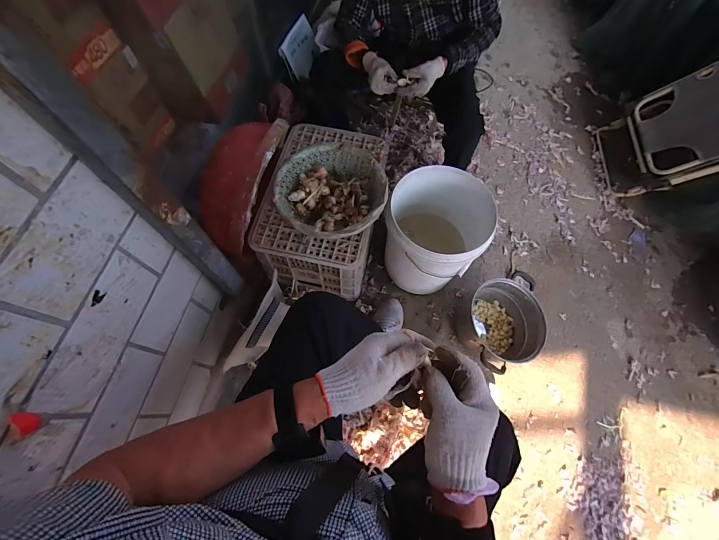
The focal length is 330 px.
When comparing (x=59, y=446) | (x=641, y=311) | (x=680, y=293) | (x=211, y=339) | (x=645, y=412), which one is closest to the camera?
(x=59, y=446)

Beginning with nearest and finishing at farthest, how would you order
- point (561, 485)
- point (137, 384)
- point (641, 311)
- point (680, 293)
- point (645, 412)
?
point (137, 384) → point (561, 485) → point (645, 412) → point (641, 311) → point (680, 293)

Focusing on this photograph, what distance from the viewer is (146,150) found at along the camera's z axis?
3.892 ft

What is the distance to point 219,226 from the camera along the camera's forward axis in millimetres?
985

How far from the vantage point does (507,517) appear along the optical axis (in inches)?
43.93

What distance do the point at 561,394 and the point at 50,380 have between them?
1.588m

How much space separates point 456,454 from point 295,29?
1.878 m

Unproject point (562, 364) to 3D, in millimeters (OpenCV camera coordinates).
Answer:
(861, 401, 1381)

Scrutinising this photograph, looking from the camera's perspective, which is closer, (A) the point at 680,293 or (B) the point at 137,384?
(B) the point at 137,384

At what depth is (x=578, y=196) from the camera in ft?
6.151

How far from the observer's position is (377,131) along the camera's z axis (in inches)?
66.01

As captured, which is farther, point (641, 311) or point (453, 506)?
point (641, 311)

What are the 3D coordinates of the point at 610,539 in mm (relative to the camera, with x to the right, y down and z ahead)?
(921, 988, 1191)

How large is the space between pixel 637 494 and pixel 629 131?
6.831 ft

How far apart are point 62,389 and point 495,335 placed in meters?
1.310

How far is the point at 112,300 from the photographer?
0.613 metres

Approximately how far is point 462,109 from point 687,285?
1819 mm

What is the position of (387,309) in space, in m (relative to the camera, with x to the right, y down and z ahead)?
(0.109, 0.154, 1.257)

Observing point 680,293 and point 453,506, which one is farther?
point 680,293

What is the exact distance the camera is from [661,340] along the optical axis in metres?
1.651

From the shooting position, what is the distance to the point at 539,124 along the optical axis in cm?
206.2

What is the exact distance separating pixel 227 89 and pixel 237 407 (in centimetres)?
122.8

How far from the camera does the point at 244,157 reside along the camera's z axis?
3.518 ft
